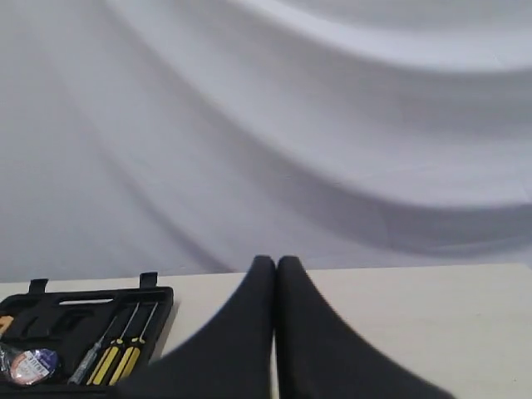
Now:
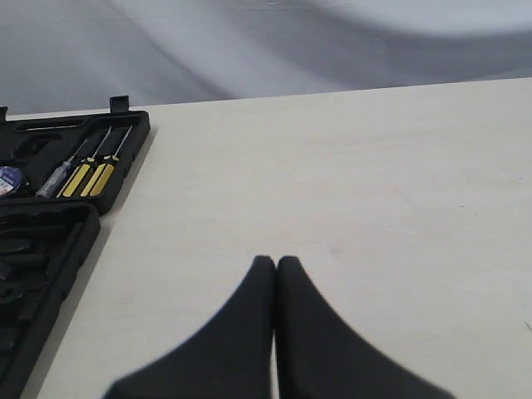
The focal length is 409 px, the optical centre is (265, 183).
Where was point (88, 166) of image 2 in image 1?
[117, 349]
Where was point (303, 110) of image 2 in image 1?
hidden
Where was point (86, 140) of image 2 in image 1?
[115, 317]
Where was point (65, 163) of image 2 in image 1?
[96, 344]
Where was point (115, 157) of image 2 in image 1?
[141, 339]
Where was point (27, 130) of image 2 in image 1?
[63, 303]
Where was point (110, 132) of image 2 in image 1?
[138, 309]
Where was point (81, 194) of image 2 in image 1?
[110, 383]
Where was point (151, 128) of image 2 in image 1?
[174, 303]
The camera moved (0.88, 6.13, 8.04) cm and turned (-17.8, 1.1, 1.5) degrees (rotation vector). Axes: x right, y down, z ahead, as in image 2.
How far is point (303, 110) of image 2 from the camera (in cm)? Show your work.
In image 1: hidden, so can't triangulate
Estimated depth ≈ 59.5 cm
